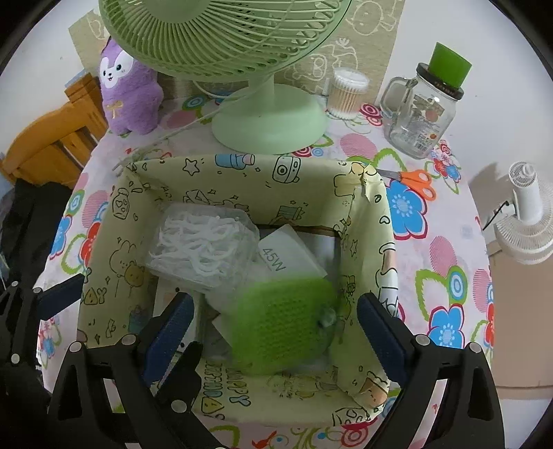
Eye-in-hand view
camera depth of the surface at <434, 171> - 26 cm
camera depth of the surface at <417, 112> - 20 cm
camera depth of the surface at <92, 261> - 11 cm
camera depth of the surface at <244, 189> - 15 cm
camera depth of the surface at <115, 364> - 5 cm
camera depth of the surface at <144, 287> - 16 cm
